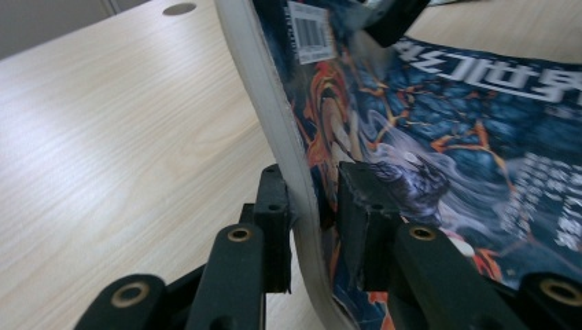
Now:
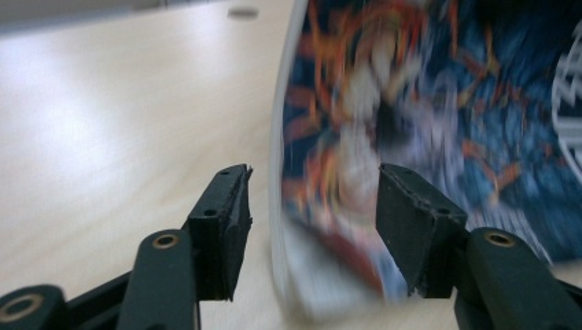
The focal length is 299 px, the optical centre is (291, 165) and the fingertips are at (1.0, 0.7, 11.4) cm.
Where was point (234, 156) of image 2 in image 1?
[176, 168]
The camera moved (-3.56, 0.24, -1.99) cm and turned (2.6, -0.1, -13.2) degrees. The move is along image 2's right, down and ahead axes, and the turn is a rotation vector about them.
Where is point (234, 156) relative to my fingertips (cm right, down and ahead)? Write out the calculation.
Same point in image 1: (176, 168)
Lens distortion: small
Corrected for the turn = (176, 168) rotated by (-2.6, 0.1, 13.2) degrees = (177, 155)
Shift in x = 177 − 234 = -57 px
Pixels from centre = 177 − 291 = -114 px
Depth = (focal length × move right − pixels from centre × move ahead) / shift = (299 × (-3.56) − (-114) × (-1.99)) / (-57) = (-1064.44 − 226.86) / (-57) = -1291.3 / (-57) = 22.7 cm
Right of the camera = (x − centre x) × depth / focal length = (234 − 291) × 22.7 / 299 = -4.3 cm
Down from the camera = (y − centre y) × depth / focal length = (156 − 165) × 22.7 / 299 = -0.7 cm
Offset = (right, down, depth) − fingertips = (-4.3, -0.7, 22.7) − (1.0, 0.7, 11.4) = (-5.3, -1.4, 11.3) cm
Between the fingers? no
